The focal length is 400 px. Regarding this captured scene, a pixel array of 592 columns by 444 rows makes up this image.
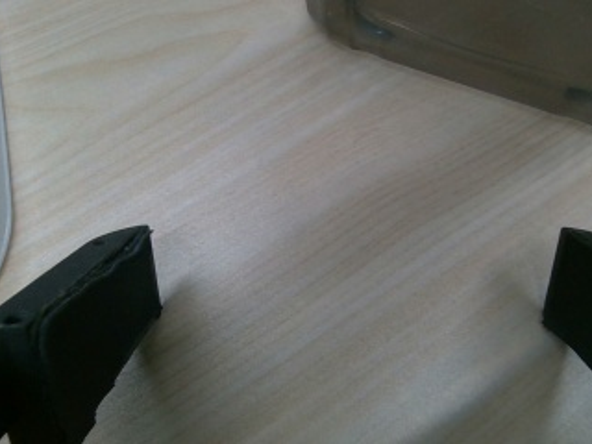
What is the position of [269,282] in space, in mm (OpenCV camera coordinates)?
(-7, 15, 103)

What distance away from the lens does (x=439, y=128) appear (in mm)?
121

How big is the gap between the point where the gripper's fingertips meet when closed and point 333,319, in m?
0.023

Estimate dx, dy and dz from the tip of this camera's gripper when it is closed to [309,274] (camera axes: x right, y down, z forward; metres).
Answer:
(-0.011, 0.006, -0.010)

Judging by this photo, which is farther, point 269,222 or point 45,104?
point 45,104

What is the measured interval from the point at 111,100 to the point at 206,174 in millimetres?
44

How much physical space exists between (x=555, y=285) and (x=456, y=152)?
0.050 metres

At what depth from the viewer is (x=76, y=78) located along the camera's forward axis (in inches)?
5.35

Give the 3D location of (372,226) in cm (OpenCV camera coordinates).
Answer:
(2.1, 0.1, 10.8)

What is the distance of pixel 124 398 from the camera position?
0.093 meters

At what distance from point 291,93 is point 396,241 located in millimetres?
59

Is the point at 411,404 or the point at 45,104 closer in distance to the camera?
the point at 411,404

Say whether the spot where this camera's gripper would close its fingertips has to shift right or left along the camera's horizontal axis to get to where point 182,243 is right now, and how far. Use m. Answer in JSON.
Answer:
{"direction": "left", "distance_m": 0.045}

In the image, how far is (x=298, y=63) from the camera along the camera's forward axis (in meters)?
0.134

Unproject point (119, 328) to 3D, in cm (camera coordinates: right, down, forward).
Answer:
(-3.2, 1.9, 7.4)

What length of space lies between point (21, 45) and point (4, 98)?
24 mm

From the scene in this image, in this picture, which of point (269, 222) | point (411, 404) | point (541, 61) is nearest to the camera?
point (411, 404)

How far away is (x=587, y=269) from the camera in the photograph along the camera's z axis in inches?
2.82

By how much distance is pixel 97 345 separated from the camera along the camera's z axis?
0.068 metres

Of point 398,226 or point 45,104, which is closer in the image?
point 398,226

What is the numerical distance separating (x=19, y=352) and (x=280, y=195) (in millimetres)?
71

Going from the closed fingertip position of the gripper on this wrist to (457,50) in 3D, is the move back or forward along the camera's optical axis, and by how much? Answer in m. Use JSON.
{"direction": "forward", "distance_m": 0.021}

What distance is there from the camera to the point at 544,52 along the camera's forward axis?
13.2 centimetres

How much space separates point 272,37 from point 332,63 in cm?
2.4

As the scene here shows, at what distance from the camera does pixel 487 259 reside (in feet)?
0.335

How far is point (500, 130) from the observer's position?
119 mm

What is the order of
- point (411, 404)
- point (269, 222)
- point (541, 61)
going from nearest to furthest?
1. point (411, 404)
2. point (269, 222)
3. point (541, 61)
